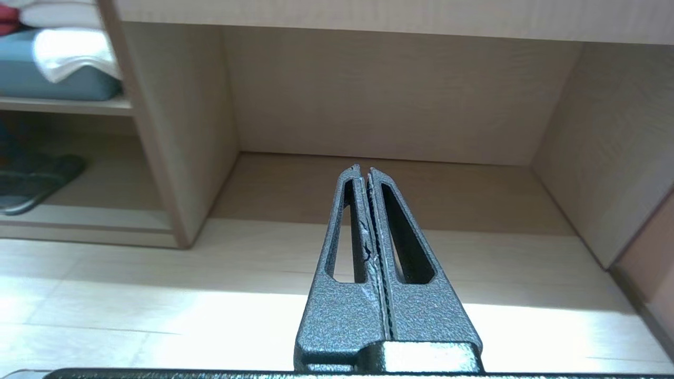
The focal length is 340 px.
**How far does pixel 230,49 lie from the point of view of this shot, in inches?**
Pixel 230,49 sits about 45.3in away.

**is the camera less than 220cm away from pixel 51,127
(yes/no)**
yes

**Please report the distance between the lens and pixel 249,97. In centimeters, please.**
It's about 124.8cm away.

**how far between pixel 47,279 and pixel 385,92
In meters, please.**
Estimated: 1.143m.

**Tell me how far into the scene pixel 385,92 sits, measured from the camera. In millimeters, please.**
Approximately 1210mm.

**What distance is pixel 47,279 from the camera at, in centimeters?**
87.6cm, roughly.

